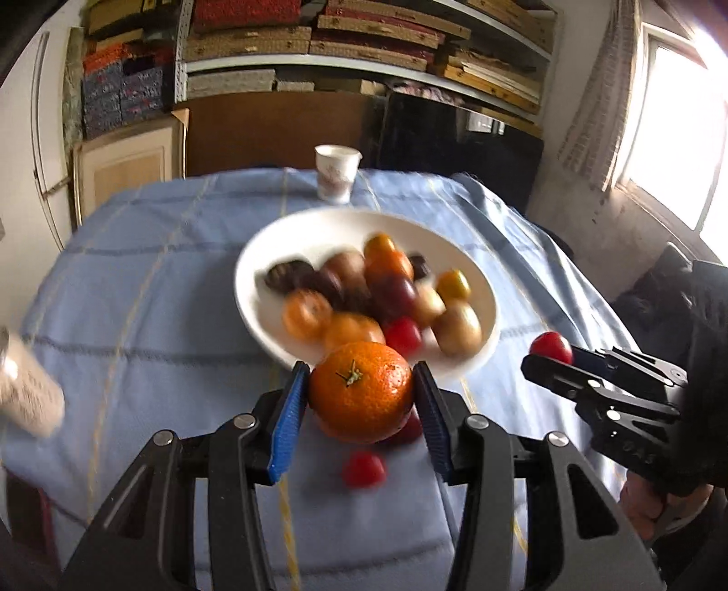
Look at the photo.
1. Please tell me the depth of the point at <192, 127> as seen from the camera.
Around 88.0 centimeters.
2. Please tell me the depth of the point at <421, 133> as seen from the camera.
Around 108.7 centimeters.
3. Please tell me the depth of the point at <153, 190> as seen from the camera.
Around 41.1 centimeters.
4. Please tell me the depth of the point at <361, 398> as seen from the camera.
Around 9.7 centimeters.
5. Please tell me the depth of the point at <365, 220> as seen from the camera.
Around 35.4 centimeters.
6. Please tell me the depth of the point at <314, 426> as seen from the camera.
Around 18.2 centimeters.
